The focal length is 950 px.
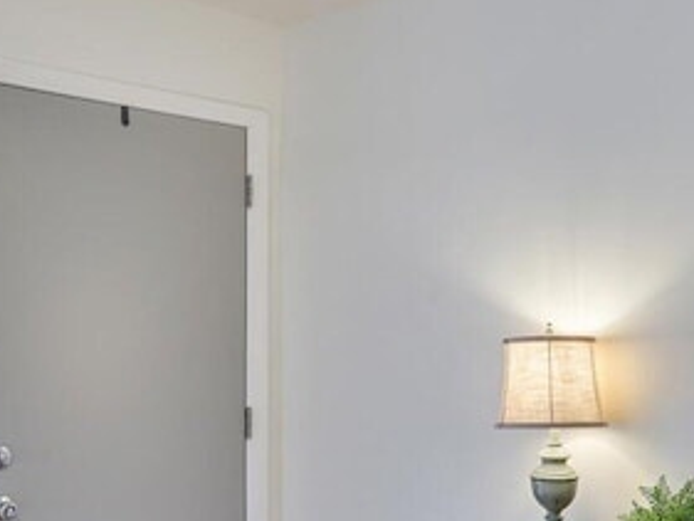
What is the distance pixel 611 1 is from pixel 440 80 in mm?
605

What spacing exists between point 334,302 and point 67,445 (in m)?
0.95

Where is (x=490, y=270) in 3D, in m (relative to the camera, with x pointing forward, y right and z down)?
(2.77, 0.42, 0.03)

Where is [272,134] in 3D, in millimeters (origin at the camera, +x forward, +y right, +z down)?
(3448, -254, -442)

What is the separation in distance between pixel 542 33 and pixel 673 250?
2.48 ft

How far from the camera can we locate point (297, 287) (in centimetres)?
337

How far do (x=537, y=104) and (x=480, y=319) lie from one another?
64cm

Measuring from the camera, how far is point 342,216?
3.23 metres

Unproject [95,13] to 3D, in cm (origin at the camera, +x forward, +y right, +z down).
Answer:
(303, -75, -74)

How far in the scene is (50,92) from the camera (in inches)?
115

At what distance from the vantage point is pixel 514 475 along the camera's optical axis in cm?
264

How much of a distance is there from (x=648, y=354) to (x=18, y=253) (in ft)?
5.83

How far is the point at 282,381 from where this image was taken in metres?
3.39

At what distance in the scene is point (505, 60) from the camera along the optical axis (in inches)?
109

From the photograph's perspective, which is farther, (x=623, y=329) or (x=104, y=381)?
(x=104, y=381)

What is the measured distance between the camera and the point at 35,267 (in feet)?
9.33

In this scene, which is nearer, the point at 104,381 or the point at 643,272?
the point at 643,272

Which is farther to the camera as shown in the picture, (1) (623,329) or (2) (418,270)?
(2) (418,270)

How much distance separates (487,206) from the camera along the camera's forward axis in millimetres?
2791

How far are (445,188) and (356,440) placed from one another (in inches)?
34.8

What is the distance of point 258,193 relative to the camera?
133 inches
